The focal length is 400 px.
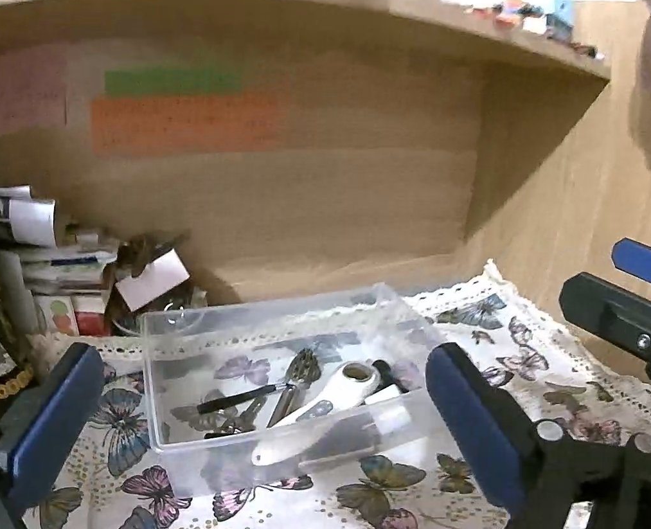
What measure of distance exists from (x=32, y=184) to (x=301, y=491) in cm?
40.4

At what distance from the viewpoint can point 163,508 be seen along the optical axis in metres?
0.231

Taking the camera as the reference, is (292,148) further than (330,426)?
Yes

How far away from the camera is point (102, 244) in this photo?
338mm

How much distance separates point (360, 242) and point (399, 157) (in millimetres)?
126

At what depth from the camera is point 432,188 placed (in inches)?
21.76

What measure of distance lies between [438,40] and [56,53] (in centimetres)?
37.9

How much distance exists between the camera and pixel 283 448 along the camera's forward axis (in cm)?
25.0

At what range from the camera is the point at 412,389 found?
15.36 inches

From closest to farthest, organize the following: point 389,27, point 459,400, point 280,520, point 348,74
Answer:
point 459,400 → point 280,520 → point 389,27 → point 348,74

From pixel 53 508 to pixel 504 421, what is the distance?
0.302 meters

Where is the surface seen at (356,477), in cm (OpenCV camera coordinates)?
(3.1, 17.1, 28.6)

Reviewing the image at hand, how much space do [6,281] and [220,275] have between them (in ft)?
0.876

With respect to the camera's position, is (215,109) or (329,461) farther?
(215,109)

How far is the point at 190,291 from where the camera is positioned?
1.391ft

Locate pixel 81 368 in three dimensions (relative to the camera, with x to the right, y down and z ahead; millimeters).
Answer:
(-62, 29, 87)

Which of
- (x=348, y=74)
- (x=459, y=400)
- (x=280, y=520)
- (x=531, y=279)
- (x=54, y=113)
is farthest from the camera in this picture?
(x=531, y=279)

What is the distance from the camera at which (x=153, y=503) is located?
233mm

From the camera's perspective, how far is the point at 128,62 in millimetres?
328

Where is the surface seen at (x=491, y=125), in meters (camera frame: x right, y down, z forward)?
(0.251, -0.196, 0.518)

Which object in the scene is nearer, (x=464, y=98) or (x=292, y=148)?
(x=292, y=148)

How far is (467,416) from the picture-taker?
0.291ft

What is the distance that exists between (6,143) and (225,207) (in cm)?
26.9
